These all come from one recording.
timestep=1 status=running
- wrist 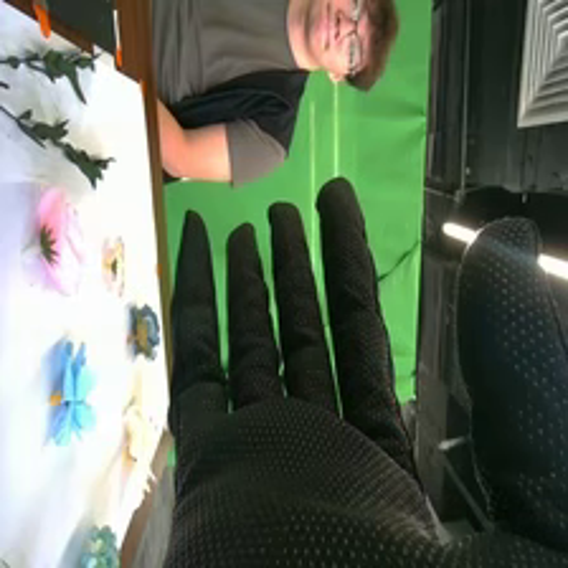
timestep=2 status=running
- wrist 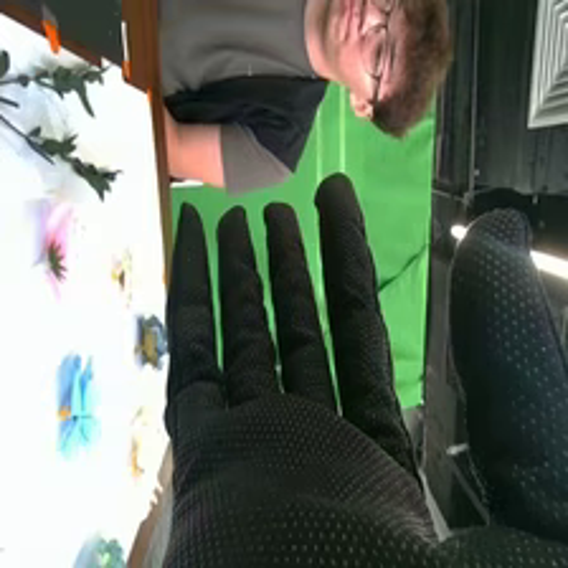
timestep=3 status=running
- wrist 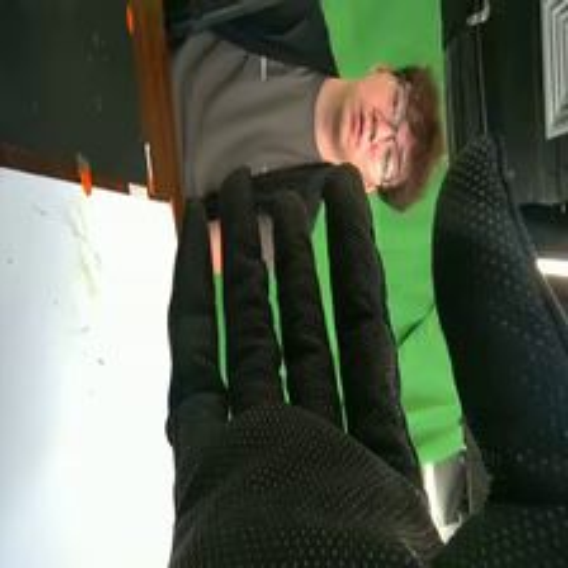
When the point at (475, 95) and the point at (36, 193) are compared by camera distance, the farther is the point at (475, 95).
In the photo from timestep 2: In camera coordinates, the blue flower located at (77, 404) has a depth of 22 centimeters.
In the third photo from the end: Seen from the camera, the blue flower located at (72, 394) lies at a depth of 22 centimeters.
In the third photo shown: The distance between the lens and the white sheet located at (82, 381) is 22 centimeters.
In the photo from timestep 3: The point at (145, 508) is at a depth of 28 centimeters.
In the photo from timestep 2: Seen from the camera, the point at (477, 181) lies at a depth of 239 centimeters.
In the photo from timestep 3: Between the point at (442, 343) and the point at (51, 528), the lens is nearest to the point at (51, 528).
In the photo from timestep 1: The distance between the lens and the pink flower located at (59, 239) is 21 centimeters.
